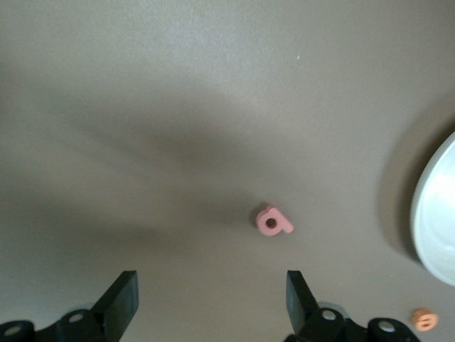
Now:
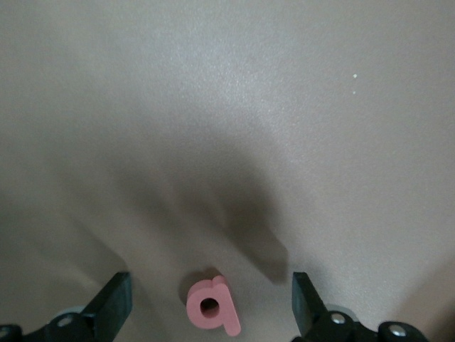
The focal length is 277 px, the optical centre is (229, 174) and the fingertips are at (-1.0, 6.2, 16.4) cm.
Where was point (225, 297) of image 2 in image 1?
[277, 214]
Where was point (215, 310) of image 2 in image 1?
[275, 223]
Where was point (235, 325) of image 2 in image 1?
[289, 226]
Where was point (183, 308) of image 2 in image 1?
[255, 230]
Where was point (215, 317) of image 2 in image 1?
[276, 227]
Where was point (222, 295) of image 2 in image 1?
[275, 214]
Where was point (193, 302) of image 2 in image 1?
[261, 224]
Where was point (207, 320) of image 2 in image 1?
[273, 230]
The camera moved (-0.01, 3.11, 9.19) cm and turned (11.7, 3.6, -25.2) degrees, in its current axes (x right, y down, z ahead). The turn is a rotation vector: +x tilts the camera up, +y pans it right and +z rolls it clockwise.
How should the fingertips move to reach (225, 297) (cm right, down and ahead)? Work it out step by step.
Match in image 1: (277, 214)
Lens distortion: small
Corrected for the turn = (277, 214) rotated by (-11.7, -3.6, 25.2) degrees = (227, 286)
Disparity in y = 286 - 297 = -11 px
Pixels from centre = 286 - 174 = 112 px
Depth = (focal length * move down - pixels from centre * move ahead) / disparity = (277 * 3.11 - 112 * 9.19) / (-11) = (861.47 - 1029.28) / (-11) = -167.81 / (-11) = 15.3 cm
Right of the camera = (x - centre x) * depth / focal length = (225 - 229) * 15.3 / 277 = -0.2 cm
Down from the camera = (y - centre y) * depth / focal length = (297 - 174) * 15.3 / 277 = 6.8 cm
Offset = (right, down, depth) - fingertips = (-0.2, 6.8, 15.3) - (-1.0, 6.2, 16.4) = (0.8, 0.6, -1.1) cm
Would the fingertips close on that exact spot? yes
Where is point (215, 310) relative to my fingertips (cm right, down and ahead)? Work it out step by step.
Match in image 1: (275, 223)
Lens distortion: small, but there's too little parallax to triangulate reliably
Estimated depth: about 15.0 cm
Right of the camera = (x - centre x) * depth / focal length = (215 - 229) * 15.0 / 277 = -0.8 cm
Down from the camera = (y - centre y) * depth / focal length = (310 - 174) * 15.0 / 277 = 7.4 cm
Offset = (right, down, depth) - fingertips = (-0.8, 7.4, 15.0) - (-1.0, 6.2, 16.4) = (0.2, 1.2, -1.4) cm
Would the fingertips close on that exact spot? maybe
